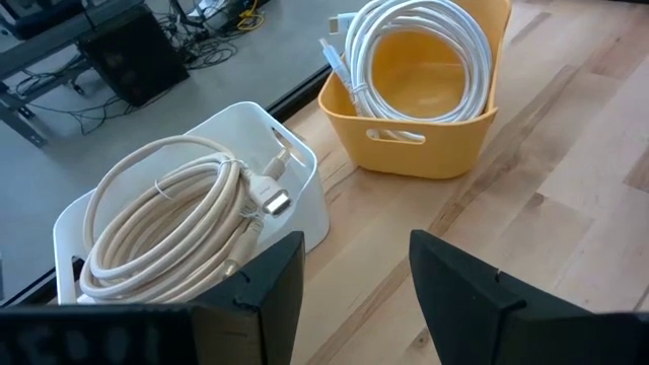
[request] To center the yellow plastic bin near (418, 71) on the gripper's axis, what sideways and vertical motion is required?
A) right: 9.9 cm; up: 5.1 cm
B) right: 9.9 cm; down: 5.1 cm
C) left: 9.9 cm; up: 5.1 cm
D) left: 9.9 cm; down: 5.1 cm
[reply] A
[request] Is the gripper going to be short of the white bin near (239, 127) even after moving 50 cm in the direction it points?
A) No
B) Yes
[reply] A
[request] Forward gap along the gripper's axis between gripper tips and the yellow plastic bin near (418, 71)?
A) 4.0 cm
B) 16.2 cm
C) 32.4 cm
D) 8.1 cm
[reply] C
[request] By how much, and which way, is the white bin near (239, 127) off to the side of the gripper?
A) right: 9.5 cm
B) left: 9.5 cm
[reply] B
